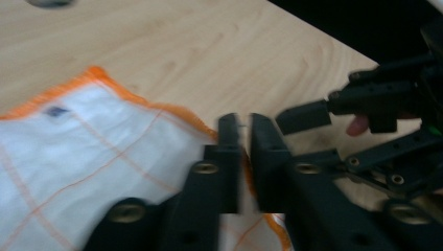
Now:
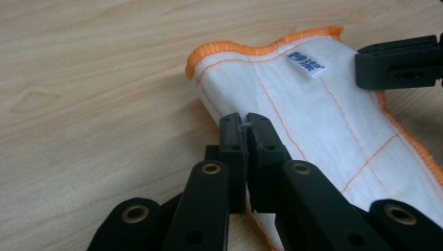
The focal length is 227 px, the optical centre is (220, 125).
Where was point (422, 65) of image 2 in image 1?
moved
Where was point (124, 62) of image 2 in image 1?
out of view
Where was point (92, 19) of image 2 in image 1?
out of view
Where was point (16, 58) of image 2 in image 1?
out of view
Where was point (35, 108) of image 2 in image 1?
out of view
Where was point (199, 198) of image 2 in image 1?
on the gripper
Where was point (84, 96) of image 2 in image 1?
out of view
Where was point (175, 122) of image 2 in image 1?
out of view
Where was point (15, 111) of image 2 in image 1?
out of view
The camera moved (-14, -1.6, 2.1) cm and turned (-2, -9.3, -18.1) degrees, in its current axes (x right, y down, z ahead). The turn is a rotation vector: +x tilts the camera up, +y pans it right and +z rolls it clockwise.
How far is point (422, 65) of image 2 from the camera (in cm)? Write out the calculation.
Same point in image 1: it moved, so can't triangulate
Estimated depth: about 12.5 cm
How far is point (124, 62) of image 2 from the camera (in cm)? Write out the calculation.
Same point in image 1: out of view, so can't triangulate
Estimated depth: about 14.3 cm
